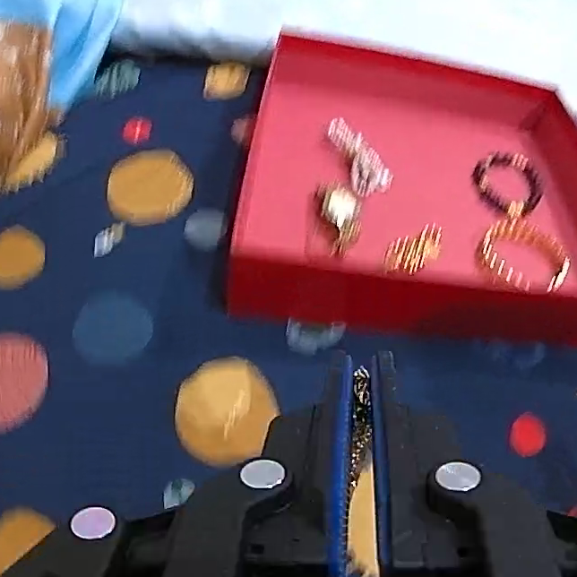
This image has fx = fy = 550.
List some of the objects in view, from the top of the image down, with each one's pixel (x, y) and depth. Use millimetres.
- orange beaded bracelet: [514, 228]; 360 mm
- gold hair claw clip: [408, 254]; 325 mm

